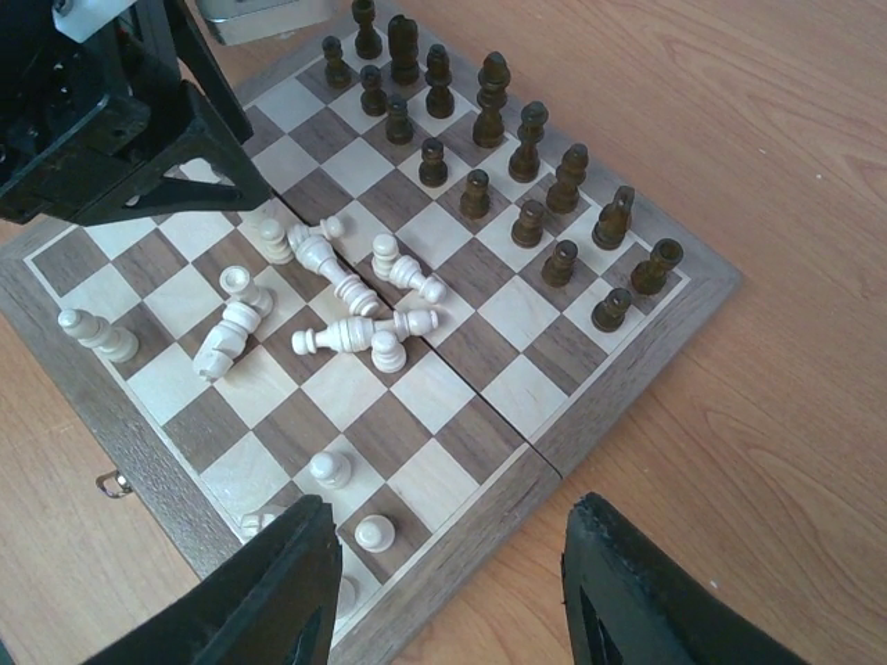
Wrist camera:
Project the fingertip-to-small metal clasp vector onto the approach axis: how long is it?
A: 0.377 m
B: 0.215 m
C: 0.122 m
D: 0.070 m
C
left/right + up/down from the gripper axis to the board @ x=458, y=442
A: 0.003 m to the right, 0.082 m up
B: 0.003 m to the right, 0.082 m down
B
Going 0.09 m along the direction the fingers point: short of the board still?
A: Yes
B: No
A
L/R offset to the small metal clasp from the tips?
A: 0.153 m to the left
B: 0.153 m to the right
A
